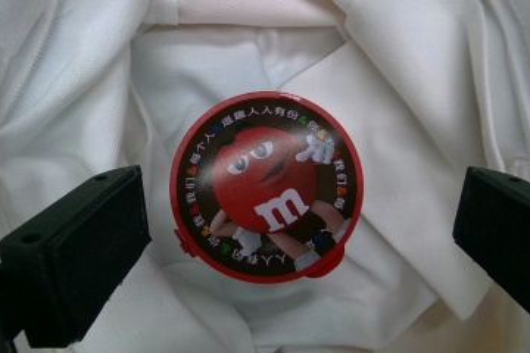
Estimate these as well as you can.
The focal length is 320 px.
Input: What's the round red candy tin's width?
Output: Approx. 0.063 metres.
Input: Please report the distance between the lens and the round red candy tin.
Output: Approx. 0.105 metres.
